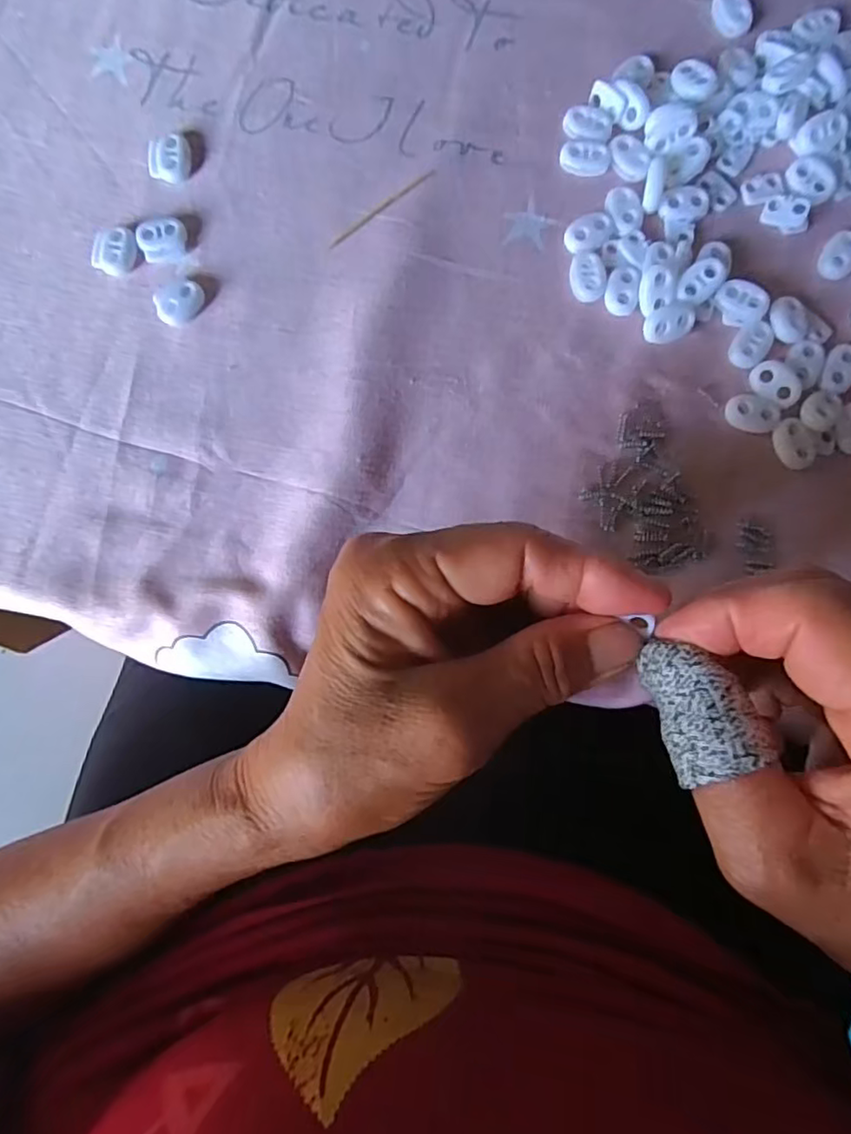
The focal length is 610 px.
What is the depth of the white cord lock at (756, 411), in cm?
26.3
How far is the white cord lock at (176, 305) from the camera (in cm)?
27.2
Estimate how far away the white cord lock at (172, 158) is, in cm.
27.9
